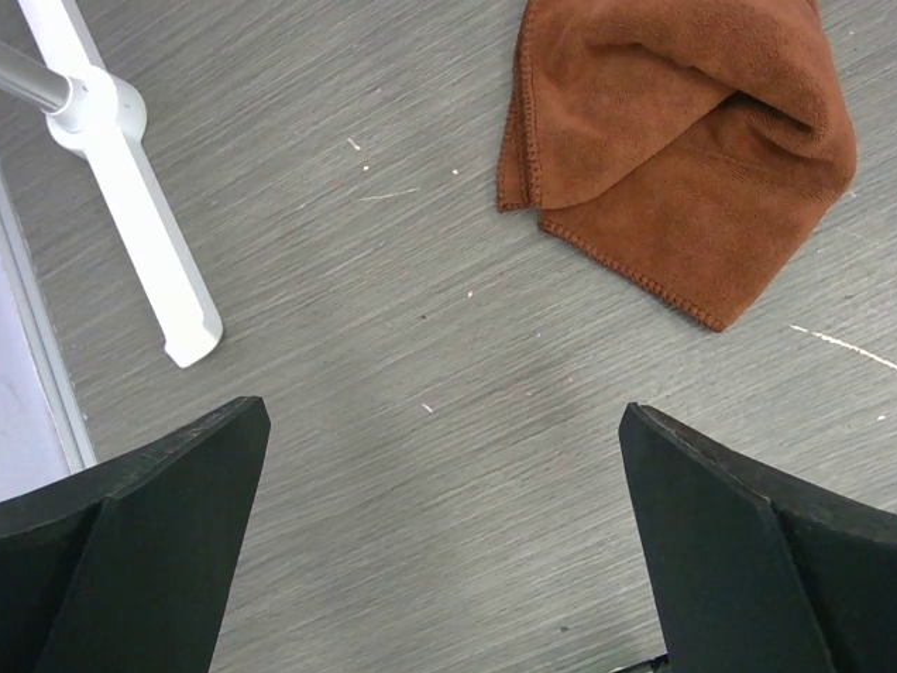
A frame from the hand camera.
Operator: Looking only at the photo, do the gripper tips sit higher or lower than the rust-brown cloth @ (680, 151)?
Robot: Lower.
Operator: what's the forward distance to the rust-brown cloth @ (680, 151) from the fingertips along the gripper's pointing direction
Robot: 18.7 cm.
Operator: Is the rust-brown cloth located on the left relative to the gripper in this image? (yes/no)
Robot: No.
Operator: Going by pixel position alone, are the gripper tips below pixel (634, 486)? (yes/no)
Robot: No.
